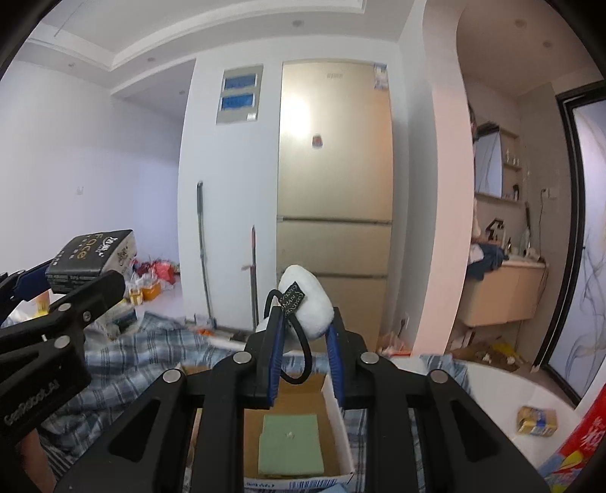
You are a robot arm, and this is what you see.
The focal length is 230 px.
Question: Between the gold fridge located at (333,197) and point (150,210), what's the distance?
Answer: Approx. 111.6 inches.

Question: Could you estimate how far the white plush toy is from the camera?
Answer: Approx. 4.3 inches.

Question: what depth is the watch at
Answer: I can't see the watch here.

